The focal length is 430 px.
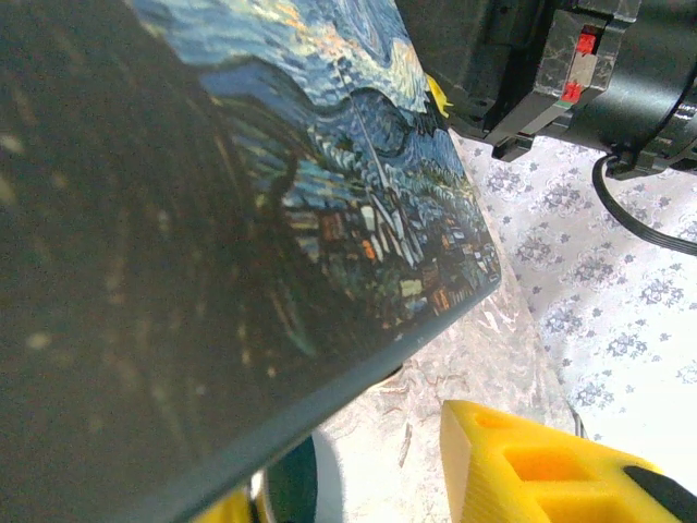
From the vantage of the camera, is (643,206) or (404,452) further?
(643,206)

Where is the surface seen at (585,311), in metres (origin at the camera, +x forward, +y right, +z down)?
(0.622, 0.340, 0.072)

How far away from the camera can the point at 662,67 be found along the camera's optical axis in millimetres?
141

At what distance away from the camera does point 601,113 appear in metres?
0.151

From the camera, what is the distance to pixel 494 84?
0.493 ft

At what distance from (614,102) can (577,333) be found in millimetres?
562

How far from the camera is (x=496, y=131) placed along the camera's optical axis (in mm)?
165

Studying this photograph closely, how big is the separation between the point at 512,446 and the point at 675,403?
678 millimetres

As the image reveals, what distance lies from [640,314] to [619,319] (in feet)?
0.091

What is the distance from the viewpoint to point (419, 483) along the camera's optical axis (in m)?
0.190

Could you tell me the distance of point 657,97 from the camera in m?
0.145

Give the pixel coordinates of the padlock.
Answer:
[290,488]

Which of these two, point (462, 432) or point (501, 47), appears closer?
point (462, 432)

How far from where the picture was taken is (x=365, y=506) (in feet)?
0.504

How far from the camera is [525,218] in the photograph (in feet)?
2.137

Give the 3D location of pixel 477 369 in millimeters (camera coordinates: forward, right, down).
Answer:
(317, 92, 80)

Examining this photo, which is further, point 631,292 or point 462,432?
point 631,292

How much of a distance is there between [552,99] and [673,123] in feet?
0.186
